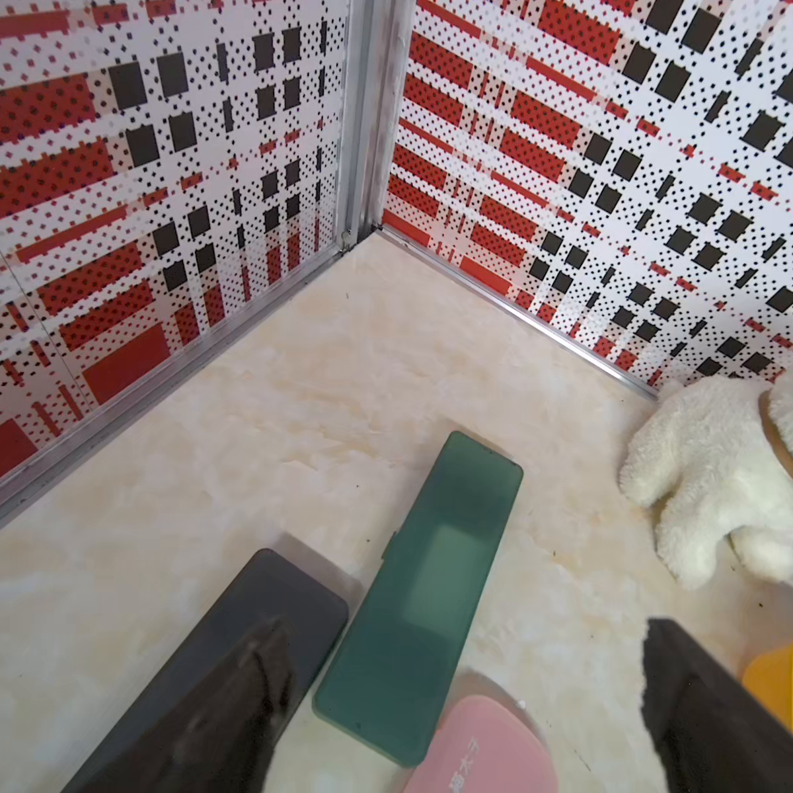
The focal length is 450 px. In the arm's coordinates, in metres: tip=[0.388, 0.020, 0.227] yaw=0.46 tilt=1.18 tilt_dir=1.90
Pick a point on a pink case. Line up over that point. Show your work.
Pink case: at (485, 755)
Where the gripper would land: (353, 729)
Gap right in the picture ≈ 0.078 m
Gap up in the picture ≈ -0.009 m
Picture right, in the arm's axes = (cos(yaw), sin(yaw)) = (cos(0.46), sin(0.46)) = (0.896, 0.444)
Picture up, in the arm's axes = (-sin(yaw), cos(yaw)) = (-0.444, 0.896)
Move = gap right × picture right + gap up × picture up = 0.078 × (0.896, 0.444) + (-0.009) × (-0.444, 0.896) = (0.074, 0.027) m
New position = tip + move = (0.388, 0.020) + (0.074, 0.027) = (0.462, 0.047) m
Distance to move = √(0.074² + 0.027²) = 0.079 m
Lined up to begin with (within 0.02 m)? 0.079 ≥ 0.02, so no
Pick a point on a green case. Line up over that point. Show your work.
Green case: at (388, 679)
Where the gripper would land: (353, 729)
Gap right in the picture ≈ 0.016 m
Gap up in the picture ≈ 0.023 m
Picture right, in the arm's axes = (cos(yaw), sin(yaw)) = (cos(0.46), sin(0.46)) = (0.896, 0.444)
Picture up, in the arm's axes = (-sin(yaw), cos(yaw)) = (-0.444, 0.896)
Move = gap right × picture right + gap up × picture up = 0.016 × (0.896, 0.444) + 0.023 × (-0.444, 0.896) = (0.004, 0.028) m
New position = tip + move = (0.388, 0.020) + (0.004, 0.028) = (0.392, 0.048) m
Distance to move = √(0.004² + 0.028²) = 0.028 m
Lined up to begin with (within 0.02 m)? 0.028 ≥ 0.02, so no
